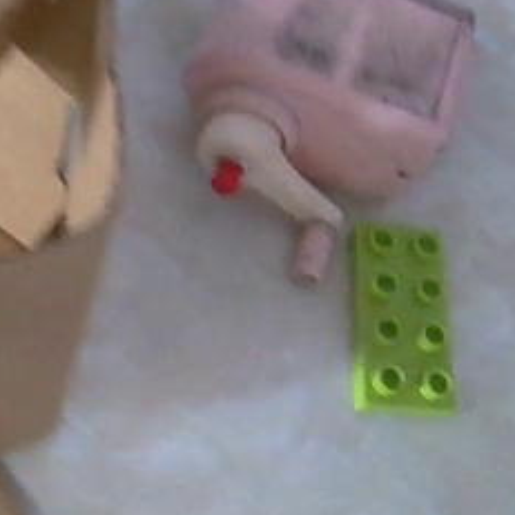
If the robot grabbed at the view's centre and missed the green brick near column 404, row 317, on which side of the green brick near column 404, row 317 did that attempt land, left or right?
Left

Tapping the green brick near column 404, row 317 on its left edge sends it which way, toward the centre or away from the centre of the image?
Away from the centre

